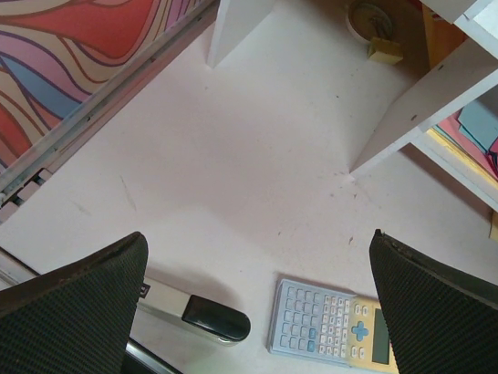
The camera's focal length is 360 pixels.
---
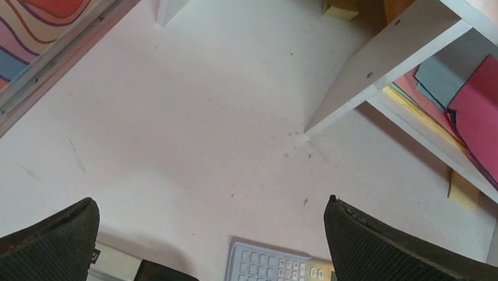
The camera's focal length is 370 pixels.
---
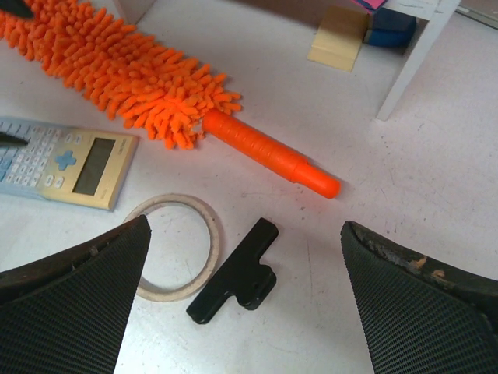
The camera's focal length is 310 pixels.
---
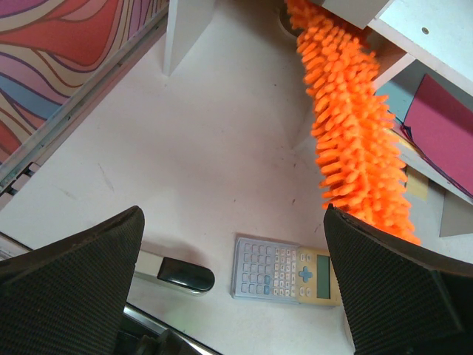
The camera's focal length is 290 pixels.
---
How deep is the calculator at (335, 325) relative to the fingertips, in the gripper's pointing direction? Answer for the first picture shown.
65 mm
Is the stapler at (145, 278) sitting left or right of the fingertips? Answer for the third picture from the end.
Left
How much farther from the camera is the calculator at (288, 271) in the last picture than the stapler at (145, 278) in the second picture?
74 mm
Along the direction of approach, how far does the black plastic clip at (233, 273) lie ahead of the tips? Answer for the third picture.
27 mm
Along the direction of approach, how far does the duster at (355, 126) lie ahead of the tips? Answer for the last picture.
143 mm
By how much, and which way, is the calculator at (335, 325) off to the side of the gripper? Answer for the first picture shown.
85 mm right
